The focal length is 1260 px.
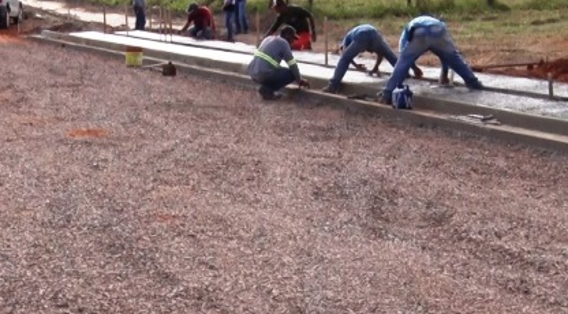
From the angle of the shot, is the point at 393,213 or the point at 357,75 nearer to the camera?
the point at 393,213

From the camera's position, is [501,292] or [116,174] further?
[116,174]

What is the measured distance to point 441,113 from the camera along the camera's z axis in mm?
13849

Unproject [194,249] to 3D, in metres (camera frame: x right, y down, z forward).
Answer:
(-0.54, 0.55, 7.62)

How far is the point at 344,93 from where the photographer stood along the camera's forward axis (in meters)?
15.8

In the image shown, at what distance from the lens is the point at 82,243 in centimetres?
776

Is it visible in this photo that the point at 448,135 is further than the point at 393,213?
Yes

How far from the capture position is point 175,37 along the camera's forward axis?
88.4ft

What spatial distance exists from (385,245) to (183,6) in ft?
99.2

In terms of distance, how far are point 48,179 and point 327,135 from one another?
353cm

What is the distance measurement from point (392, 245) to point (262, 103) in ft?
27.3

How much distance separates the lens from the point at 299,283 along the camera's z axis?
680 centimetres

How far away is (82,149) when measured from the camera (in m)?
11.7

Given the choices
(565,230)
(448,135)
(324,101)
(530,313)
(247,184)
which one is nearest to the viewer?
(530,313)

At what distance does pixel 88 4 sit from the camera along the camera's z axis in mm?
44323

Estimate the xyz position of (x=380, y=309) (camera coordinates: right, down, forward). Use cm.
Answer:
(47, 75, 632)

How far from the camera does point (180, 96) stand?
1672cm

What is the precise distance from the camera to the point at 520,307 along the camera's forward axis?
20.9 feet

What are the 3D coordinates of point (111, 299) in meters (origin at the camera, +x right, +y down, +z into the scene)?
(-0.89, 0.74, 6.51)

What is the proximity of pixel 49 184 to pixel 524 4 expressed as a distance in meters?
22.6

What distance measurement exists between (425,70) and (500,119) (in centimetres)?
504

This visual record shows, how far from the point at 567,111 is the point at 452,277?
632 centimetres

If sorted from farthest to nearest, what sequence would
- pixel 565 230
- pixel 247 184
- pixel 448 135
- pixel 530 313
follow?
pixel 448 135 → pixel 247 184 → pixel 565 230 → pixel 530 313
